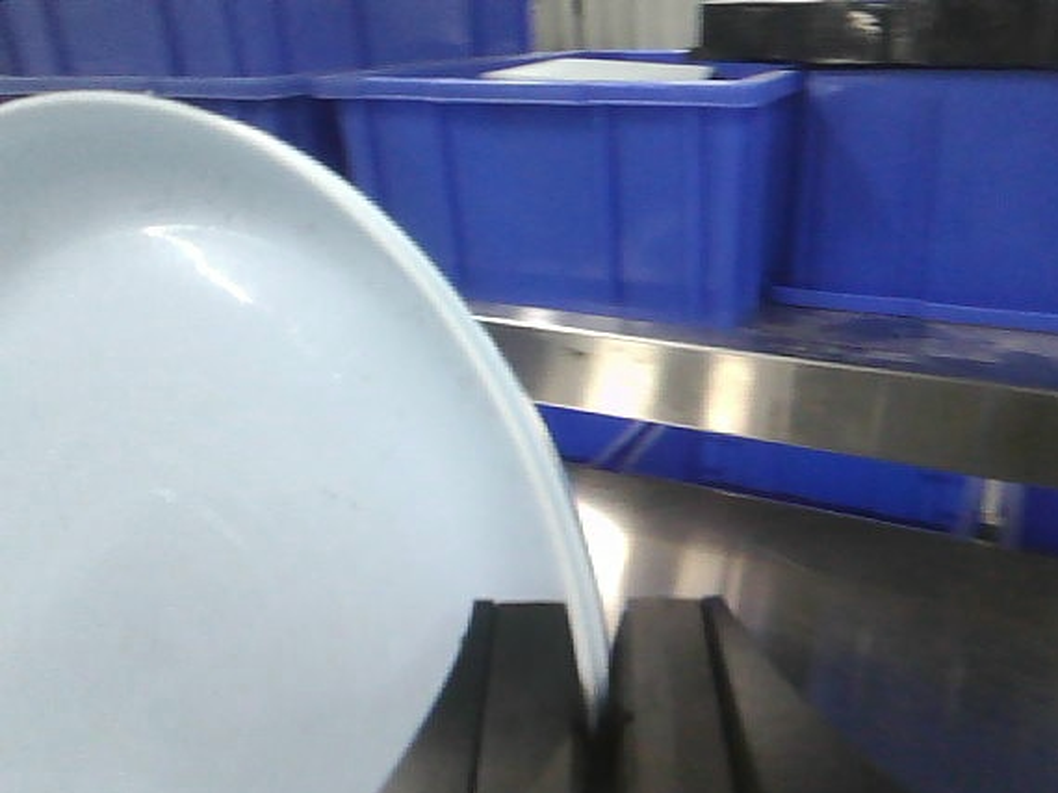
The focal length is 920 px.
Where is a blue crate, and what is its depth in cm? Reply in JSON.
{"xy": [620, 199], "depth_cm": 64.6}
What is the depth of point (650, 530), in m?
0.658
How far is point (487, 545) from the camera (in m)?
0.149
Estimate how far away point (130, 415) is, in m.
0.174
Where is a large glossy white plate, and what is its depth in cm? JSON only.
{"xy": [273, 459], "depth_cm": 16.8}
